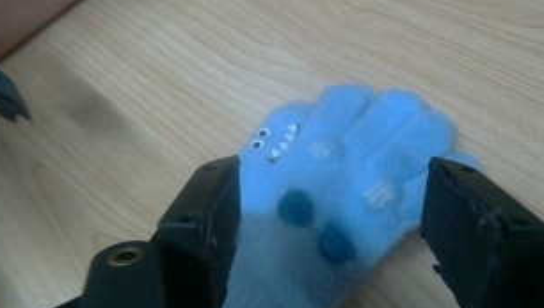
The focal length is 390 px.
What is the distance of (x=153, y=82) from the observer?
0.217 metres

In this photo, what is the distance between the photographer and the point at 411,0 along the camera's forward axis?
0.211 m

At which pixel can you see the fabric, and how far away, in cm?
[333,178], 15.6 cm

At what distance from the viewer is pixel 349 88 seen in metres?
0.183

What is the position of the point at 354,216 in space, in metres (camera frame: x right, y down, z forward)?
(0.032, 0.024, 0.146)

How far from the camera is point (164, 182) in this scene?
7.31 inches

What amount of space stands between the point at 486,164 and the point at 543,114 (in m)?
0.037

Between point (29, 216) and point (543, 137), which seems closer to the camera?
point (543, 137)

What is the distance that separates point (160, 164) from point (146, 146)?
1.4 cm

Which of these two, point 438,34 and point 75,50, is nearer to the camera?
point 438,34

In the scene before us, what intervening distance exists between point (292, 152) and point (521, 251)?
0.110m

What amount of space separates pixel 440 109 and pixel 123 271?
0.156 metres

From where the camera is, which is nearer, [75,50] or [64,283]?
[64,283]

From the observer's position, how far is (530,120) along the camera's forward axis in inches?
6.47

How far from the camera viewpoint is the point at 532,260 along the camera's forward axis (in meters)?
0.066

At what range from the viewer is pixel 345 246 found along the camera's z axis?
0.460 ft

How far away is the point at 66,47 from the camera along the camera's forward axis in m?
0.245

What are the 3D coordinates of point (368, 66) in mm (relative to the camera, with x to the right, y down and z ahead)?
(49, -44, 195)
